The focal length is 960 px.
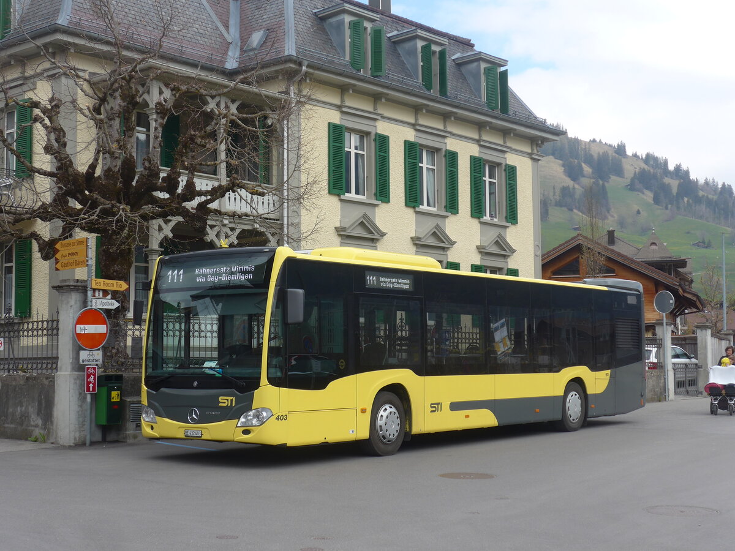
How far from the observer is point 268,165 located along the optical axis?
26062 millimetres

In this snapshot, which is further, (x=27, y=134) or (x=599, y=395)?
(x=27, y=134)

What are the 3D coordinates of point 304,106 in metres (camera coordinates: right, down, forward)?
(-1.63, -4.39, 24.86)

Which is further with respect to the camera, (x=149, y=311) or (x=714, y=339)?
(x=714, y=339)

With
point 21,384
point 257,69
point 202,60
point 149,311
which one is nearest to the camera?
point 149,311

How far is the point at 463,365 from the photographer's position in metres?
15.6

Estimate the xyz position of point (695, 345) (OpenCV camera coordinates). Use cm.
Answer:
(1256, 269, 3669)

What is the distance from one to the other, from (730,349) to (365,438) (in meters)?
12.5

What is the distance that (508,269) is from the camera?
108ft

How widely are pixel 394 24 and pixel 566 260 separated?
28.4m

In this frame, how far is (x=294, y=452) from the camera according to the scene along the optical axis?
14820mm

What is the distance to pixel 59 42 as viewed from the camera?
21.5m

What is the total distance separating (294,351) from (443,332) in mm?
3400

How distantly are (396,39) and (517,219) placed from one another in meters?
7.61

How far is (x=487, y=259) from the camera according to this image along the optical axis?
3188 centimetres

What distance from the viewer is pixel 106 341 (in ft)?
53.0

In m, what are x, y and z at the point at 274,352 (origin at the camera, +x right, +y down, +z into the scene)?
(-1.19, 1.00, 12.32)

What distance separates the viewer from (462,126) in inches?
1229

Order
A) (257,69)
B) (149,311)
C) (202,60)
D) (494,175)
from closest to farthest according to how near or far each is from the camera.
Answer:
(149,311) → (257,69) → (202,60) → (494,175)

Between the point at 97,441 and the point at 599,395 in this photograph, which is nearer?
the point at 97,441

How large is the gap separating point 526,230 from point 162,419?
22.8 metres

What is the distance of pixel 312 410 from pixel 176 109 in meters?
13.2

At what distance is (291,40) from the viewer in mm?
25844
